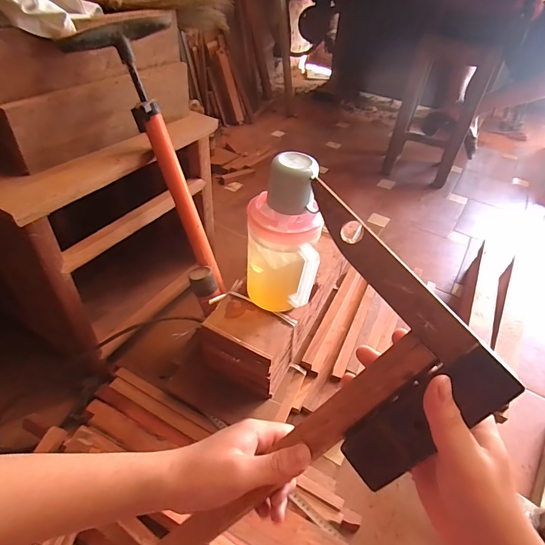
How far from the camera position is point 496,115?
220.5 centimetres

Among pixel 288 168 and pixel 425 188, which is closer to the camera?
pixel 288 168

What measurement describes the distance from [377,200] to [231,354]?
1.073 meters

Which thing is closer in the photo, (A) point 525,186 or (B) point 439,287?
(B) point 439,287

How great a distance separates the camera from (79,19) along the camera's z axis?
0.582 metres

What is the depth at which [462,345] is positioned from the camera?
0.254 m

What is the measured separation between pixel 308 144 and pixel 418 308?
5.900ft

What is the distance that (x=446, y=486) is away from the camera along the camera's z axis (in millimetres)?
243

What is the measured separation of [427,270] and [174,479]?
1102 millimetres

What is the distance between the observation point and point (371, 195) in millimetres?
1562

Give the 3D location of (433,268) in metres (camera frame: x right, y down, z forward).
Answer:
(0.533, -0.012, 1.222)

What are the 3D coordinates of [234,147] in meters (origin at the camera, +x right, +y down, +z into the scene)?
(-0.191, -0.622, 1.838)

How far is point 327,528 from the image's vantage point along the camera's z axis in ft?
2.177

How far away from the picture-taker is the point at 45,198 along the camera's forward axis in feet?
1.808

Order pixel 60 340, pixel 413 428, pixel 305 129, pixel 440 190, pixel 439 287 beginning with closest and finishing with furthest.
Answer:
pixel 413 428, pixel 60 340, pixel 439 287, pixel 440 190, pixel 305 129

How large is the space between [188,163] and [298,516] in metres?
0.776

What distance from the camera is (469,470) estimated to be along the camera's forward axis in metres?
0.230

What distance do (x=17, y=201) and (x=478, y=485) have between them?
0.630 m

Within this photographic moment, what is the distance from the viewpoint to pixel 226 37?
1967 millimetres

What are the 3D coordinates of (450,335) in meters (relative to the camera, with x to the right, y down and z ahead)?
(0.125, 0.044, 0.258)

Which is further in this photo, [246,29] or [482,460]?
[246,29]

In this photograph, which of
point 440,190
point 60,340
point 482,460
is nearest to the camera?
point 482,460

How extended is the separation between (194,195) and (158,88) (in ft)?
0.819
